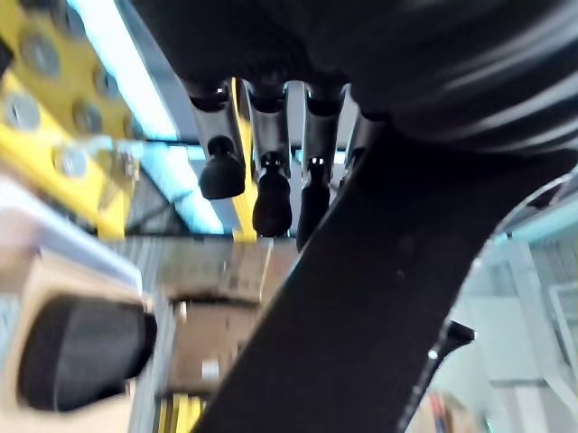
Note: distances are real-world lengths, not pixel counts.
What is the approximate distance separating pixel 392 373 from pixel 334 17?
3.89 inches

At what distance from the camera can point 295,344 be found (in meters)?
0.070

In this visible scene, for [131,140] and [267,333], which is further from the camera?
[131,140]

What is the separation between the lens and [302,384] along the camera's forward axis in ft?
0.292

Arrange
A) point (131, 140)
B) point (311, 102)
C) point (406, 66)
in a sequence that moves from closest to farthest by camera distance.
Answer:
point (406, 66)
point (311, 102)
point (131, 140)

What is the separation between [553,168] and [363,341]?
0.063 m

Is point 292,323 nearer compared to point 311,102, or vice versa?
point 292,323

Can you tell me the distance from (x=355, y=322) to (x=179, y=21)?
8.4cm

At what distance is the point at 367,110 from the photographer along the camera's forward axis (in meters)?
0.070

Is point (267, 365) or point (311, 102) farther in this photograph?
point (311, 102)

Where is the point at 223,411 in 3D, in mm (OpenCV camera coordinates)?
(-18, 45, 71)

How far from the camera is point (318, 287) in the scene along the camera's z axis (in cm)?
7.0

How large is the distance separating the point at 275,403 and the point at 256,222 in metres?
0.074

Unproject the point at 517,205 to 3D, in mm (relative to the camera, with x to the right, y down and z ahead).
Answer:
(54, -7, 69)

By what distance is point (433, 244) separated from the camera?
0.225 feet

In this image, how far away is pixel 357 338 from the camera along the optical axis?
7.1 cm

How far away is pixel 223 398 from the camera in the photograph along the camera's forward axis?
0.071m

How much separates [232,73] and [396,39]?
0.044 m

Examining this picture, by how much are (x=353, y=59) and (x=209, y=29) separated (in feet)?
0.116

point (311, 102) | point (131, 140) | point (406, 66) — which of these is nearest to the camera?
point (406, 66)

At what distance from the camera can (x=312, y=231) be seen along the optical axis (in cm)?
12.3

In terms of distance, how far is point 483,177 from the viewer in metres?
0.068

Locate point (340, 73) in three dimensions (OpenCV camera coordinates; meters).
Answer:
(0.011, -0.042, 0.073)
